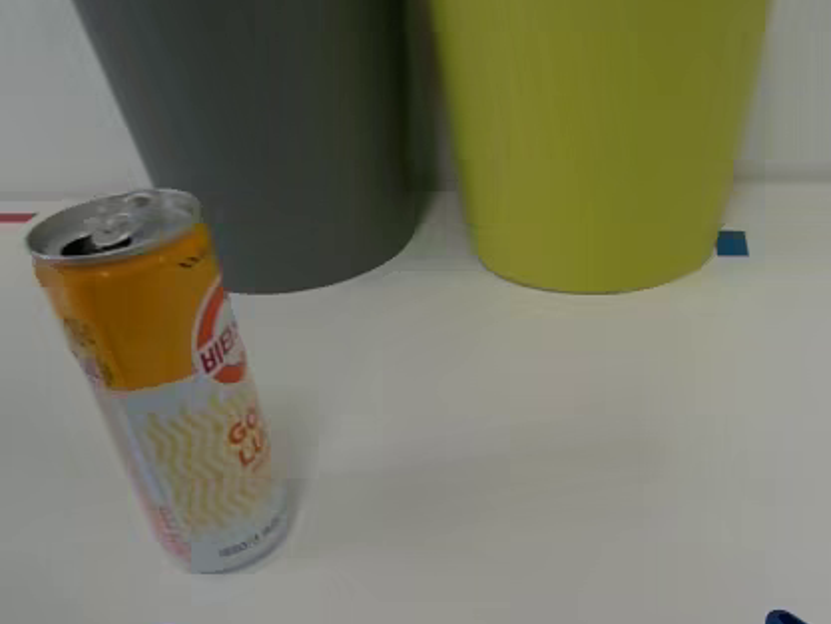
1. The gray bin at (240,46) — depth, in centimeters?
38.8 cm from the camera.
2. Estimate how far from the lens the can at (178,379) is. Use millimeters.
245 mm.
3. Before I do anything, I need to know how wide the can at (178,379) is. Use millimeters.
It measures about 49 mm.
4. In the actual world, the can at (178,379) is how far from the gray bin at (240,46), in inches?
About 8.9 in.
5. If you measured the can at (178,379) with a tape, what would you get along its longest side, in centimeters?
Probably 13.7 cm.
